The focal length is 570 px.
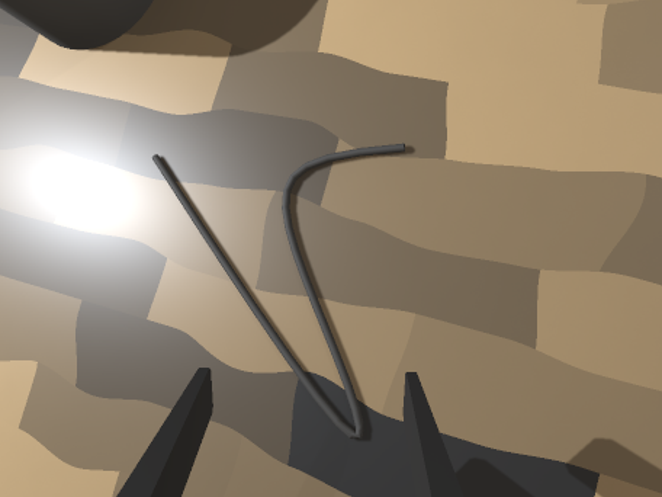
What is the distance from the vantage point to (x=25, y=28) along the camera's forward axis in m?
0.319

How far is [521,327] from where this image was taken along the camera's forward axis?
0.216 metres

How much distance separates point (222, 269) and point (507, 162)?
13.2 cm

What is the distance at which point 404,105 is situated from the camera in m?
0.245

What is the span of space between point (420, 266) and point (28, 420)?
206mm

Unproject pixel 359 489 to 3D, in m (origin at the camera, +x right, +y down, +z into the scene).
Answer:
(0.011, 0.096, 0.225)

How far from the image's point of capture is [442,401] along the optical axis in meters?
0.221

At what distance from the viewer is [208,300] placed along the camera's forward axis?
0.848 feet

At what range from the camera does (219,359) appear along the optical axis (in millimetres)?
252

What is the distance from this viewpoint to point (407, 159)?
241mm

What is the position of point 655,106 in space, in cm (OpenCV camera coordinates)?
(12.3, -5.4, 21.5)

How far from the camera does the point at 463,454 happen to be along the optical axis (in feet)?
0.707

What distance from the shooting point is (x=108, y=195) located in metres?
0.284

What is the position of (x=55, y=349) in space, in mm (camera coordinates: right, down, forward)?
(-135, 50, 279)
